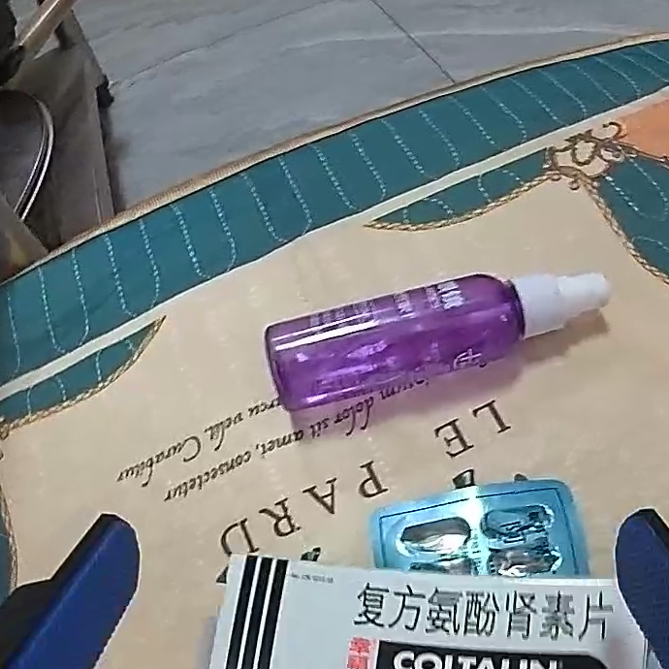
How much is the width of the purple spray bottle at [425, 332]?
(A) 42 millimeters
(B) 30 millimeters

B

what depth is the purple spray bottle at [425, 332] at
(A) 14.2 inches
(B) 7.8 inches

B

